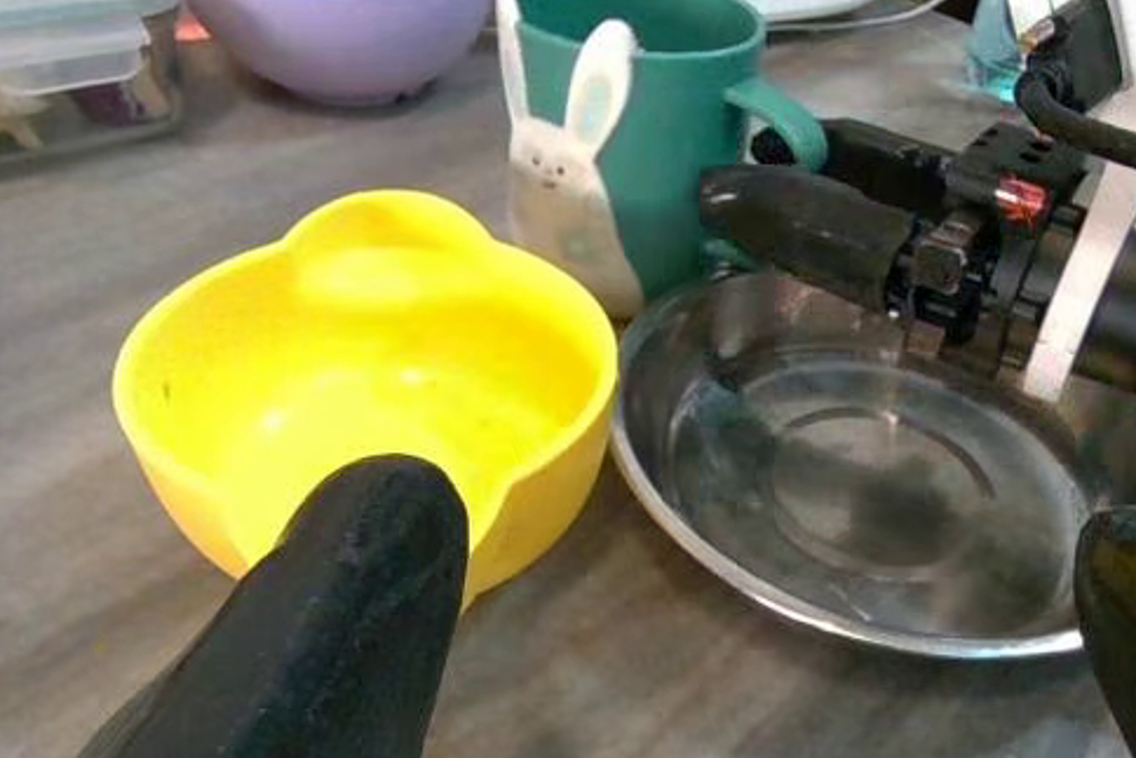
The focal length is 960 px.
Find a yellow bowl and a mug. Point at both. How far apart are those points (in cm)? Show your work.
Yellow bowl: at (383, 329), depth ~ 26.2 cm
Mug: at (630, 66), depth ~ 25.7 cm
Difference in the image plane ~ 9.7 cm
Depth difference = 26.2 - 25.7 = 0.5 cm
Distance = sqrt(difference in the image plane**2 + depth difference**2) = sqrt(9.7**2 + 0.5**2) = 9.7 cm
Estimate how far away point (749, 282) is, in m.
0.302
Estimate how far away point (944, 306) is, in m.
0.246
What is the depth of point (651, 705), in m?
0.224
